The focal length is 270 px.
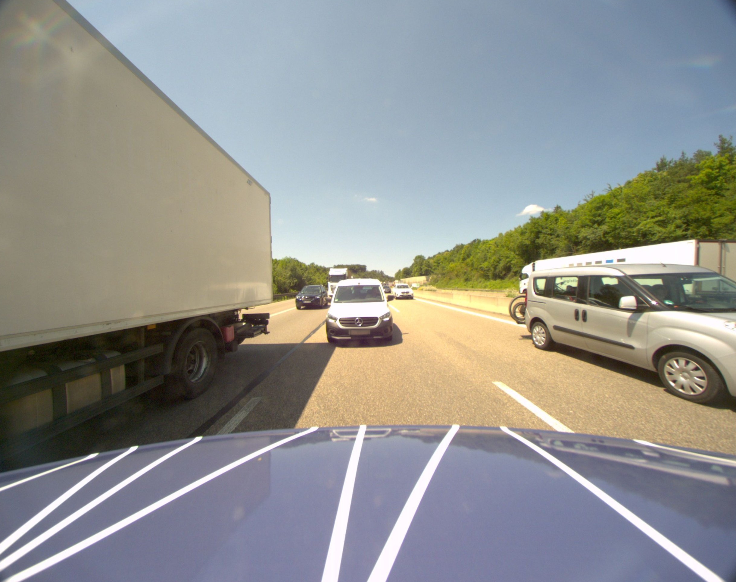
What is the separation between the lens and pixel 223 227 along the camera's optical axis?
4.67 m

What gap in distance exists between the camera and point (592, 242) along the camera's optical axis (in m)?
42.1

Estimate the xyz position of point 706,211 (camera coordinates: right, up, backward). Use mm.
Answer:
(34936, 8192, -28886)

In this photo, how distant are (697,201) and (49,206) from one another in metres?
52.0

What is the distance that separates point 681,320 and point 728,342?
72cm

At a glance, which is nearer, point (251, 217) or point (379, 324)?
point (251, 217)

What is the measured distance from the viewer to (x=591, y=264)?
848 inches

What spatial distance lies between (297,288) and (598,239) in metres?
56.9

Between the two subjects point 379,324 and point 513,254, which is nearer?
point 379,324

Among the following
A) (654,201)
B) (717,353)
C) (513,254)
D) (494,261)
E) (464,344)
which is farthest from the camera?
(494,261)

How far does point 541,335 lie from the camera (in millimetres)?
6032

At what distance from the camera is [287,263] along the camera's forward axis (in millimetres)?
66072

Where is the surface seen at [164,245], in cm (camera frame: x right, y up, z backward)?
(-247, 55, -327)

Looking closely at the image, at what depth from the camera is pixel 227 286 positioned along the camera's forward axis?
4.72m

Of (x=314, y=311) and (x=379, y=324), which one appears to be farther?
(x=314, y=311)

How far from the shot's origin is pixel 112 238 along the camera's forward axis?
260 cm

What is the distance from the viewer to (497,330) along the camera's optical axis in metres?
9.63

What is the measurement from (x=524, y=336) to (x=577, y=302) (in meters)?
1.42

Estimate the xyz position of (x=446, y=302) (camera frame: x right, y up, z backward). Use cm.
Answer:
(617, -91, -2175)

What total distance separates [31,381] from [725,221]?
45.6 metres

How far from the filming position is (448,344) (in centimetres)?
755

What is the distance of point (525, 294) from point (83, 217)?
7.71 meters

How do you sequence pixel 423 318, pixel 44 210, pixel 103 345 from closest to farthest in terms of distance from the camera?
pixel 44 210
pixel 103 345
pixel 423 318
